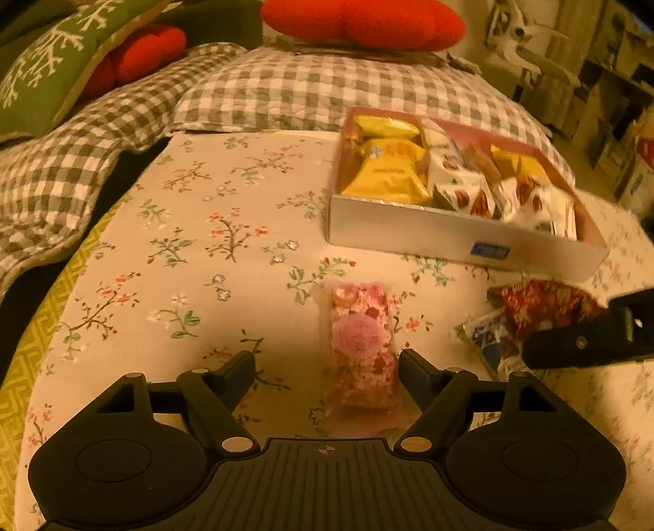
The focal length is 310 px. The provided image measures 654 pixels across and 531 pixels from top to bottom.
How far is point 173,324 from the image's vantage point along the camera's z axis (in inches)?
6.84

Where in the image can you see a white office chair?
[519, 44]

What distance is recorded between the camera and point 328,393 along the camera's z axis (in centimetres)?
15.7

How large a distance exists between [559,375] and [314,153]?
0.990 feet

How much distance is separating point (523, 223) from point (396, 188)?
10.3 cm

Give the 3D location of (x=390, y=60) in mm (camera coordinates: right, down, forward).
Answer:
(100, -351, 385)

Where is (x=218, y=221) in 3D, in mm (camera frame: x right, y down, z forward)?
(-88, -49, 233)

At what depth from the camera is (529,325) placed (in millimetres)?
164

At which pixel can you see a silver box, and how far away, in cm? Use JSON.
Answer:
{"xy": [449, 239], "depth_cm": 20.2}

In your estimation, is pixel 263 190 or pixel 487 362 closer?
pixel 487 362

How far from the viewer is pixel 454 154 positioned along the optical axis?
0.840ft

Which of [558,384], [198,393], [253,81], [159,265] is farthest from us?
[253,81]

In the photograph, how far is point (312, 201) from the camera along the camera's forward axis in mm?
255

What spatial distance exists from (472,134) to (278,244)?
27.2 cm

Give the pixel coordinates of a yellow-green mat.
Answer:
(36, 347)

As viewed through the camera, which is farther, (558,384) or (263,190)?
(263,190)

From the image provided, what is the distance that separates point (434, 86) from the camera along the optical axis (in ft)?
1.057

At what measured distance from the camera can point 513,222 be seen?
0.666 feet

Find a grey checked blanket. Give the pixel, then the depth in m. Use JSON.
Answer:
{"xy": [319, 90], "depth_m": 0.311}

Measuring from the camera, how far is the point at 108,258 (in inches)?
7.88

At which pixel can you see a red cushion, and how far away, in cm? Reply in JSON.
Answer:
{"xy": [363, 20], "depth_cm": 31.0}

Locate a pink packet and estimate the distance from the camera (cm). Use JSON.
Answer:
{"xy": [362, 347], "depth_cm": 15.2}

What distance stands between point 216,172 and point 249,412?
22.9cm
